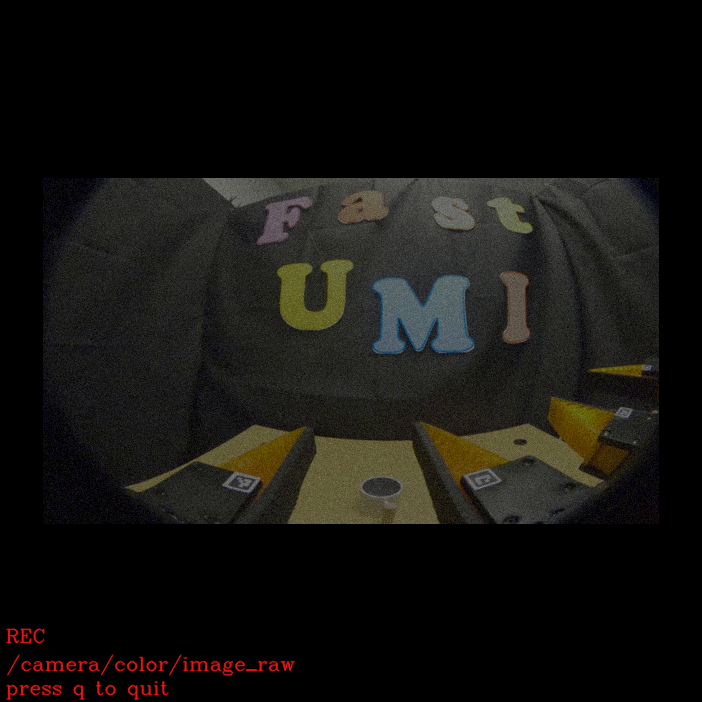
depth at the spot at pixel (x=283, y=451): 10.1 cm
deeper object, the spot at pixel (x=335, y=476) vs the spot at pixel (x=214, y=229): the spot at pixel (x=214, y=229)
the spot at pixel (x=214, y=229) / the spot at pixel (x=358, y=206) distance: 75.7 cm
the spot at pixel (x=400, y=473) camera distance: 50.1 cm
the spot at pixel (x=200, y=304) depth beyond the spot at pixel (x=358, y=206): 17.4 cm
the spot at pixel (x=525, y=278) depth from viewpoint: 53.4 cm
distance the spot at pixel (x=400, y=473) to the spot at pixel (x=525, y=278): 83.8 cm
